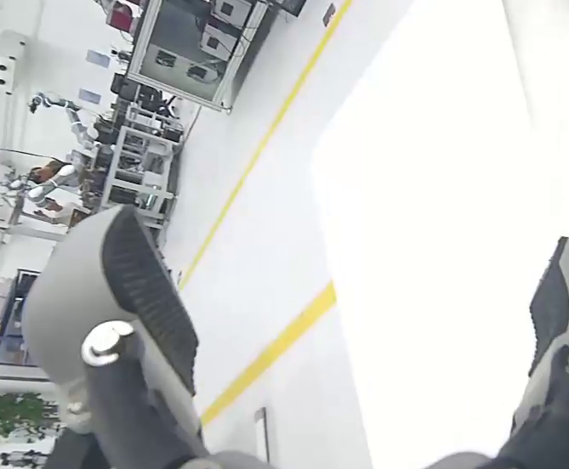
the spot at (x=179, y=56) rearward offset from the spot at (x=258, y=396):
164.7 cm.
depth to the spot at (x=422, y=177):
44.7 cm.
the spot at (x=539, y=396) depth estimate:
7.2 cm.
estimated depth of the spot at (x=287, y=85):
274.3 cm.
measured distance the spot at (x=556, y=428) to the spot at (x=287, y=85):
287.4 cm.
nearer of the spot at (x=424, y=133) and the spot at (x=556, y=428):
The spot at (x=556, y=428).
